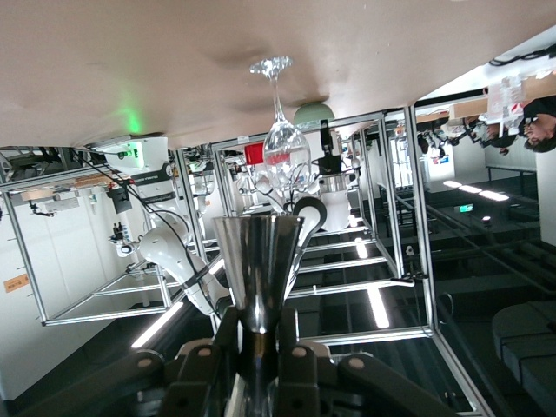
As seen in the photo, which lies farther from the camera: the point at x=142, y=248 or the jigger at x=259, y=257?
point at x=142, y=248
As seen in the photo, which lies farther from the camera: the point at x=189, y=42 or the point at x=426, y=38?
point at x=426, y=38
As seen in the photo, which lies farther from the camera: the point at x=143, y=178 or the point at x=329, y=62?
point at x=143, y=178
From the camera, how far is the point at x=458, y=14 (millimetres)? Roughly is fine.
445
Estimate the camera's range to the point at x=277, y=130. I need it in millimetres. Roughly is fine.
531
